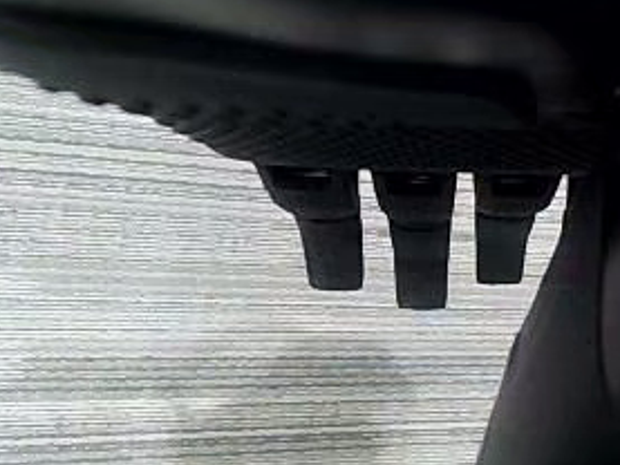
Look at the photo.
What's the distance to the point at (569, 367) from the camera position?
a: 3.0cm
b: 6.0cm

b

Could you estimate how far the point at (177, 338) is from the camera?
a: 18.4cm
b: 32.1cm
c: 97.3cm
d: 55.9cm

d

Give me the depth of the point at (578, 276).
a: 9.6cm
b: 6.0cm
c: 15.4cm
d: 24.8cm

b

Checking: how far is the point at (352, 32) from my camera right now?
a: 18.3cm
b: 5.3cm
c: 9.8cm

b

What's the distance between the point at (361, 414) and the point at (92, 267)?
a: 5.1cm
b: 10.9cm
c: 48.8cm
d: 23.0cm

d

Quick one: depth of the point at (361, 414)?
a: 25.9cm
b: 54.5cm
c: 114.5cm
d: 240.8cm

b

What's the range from the camera to the point at (119, 320)?
a: 167.5cm
b: 116.3cm
c: 80.8cm
d: 56.1cm

d

